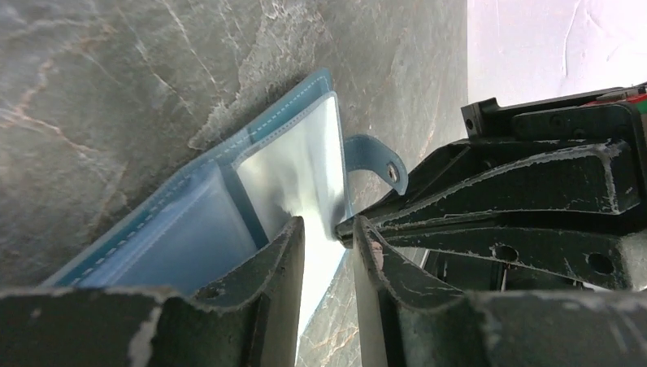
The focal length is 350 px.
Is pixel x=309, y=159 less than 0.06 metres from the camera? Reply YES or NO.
NO
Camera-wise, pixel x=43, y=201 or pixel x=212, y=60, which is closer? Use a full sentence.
Pixel x=43, y=201 and pixel x=212, y=60 differ in depth, and the closer of them is pixel x=43, y=201.
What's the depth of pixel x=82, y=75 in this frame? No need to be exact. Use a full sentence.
Pixel x=82, y=75 appears at a camera distance of 0.08 metres.
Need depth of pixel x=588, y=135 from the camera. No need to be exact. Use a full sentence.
The distance from the camera to pixel x=588, y=135 comes out to 0.12 metres.
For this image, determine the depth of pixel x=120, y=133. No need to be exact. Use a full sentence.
Judging by eye, pixel x=120, y=133 is 0.09 metres from the camera.
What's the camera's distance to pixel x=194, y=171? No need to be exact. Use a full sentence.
The scene depth at pixel x=194, y=171 is 0.11 metres.
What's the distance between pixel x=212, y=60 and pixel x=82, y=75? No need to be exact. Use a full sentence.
As the crow flies, pixel x=212, y=60 to pixel x=82, y=75 is 0.04 metres.
